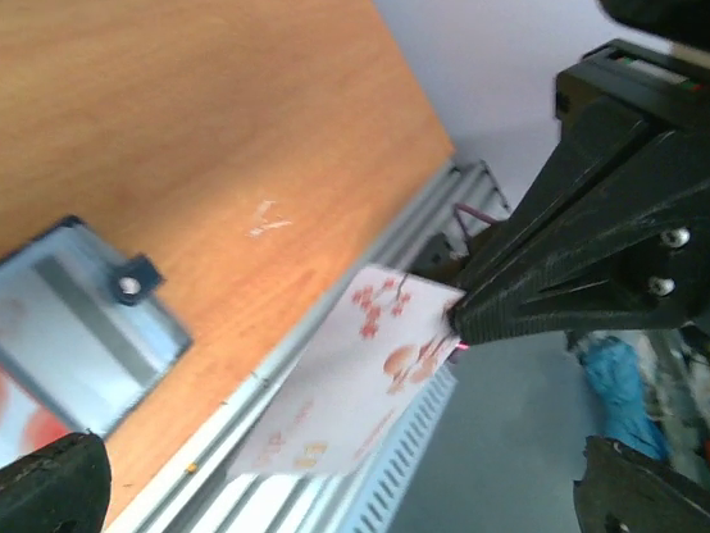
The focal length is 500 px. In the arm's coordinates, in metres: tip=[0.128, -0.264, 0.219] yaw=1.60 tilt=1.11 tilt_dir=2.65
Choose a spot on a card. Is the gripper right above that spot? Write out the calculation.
Card: at (372, 356)
Spot straight below the gripper: (21, 491)
Offset right in the image ≈ 0.035 m
Offset up in the image ≈ 0.034 m
Image right, in the arm's axes = (cos(yaw), sin(yaw)) = (cos(1.60), sin(1.60)) = (-0.029, 1.000)
Image up, in the arm's axes = (-sin(yaw), cos(yaw)) = (-1.000, -0.029)
Move = offset right × image right + offset up × image up = 0.035 × (-0.029, 1.000) + 0.034 × (-1.000, -0.029) = (-0.035, 0.034) m
Target = tip + move = (0.128, -0.264) + (-0.035, 0.034) = (0.093, -0.230) m
Distance to move = √((-0.035)² + 0.034²) = 0.049 m
Lined up (within 0.02 m)? 0.049 ≥ 0.02, so no
